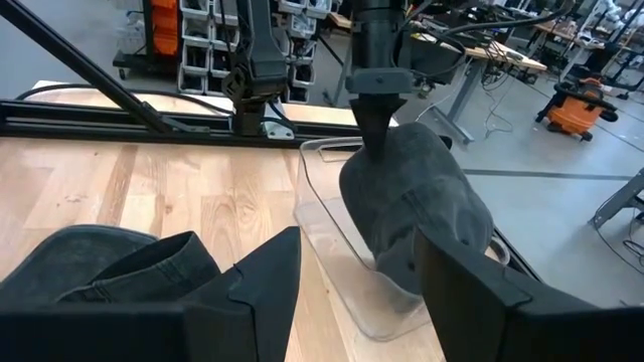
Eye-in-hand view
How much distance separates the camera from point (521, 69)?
Point (521, 69) sits about 287.4 centimeters away.

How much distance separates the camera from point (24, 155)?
Point (24, 155) sits about 44.0 centimeters away.

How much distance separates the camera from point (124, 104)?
Point (124, 104) sits about 48.3 centimeters away.

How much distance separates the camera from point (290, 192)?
Point (290, 192) sits about 51.4 centimeters away.

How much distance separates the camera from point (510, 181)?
Point (510, 181) sits about 258.4 centimeters away.

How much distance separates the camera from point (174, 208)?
Point (174, 208) sits about 43.2 centimeters away.

